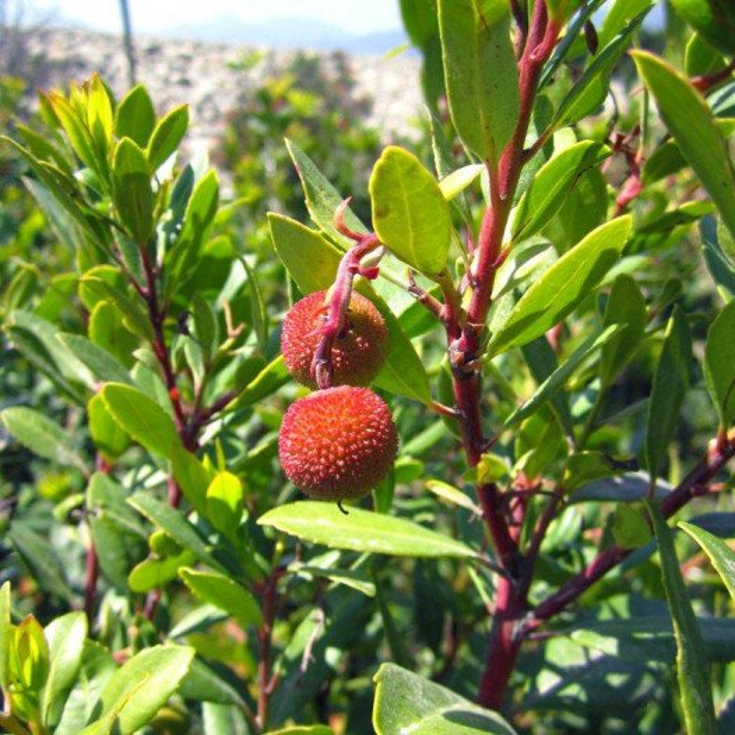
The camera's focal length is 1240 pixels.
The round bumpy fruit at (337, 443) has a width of 21 millimeters.
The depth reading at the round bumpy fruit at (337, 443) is 221 millimeters.
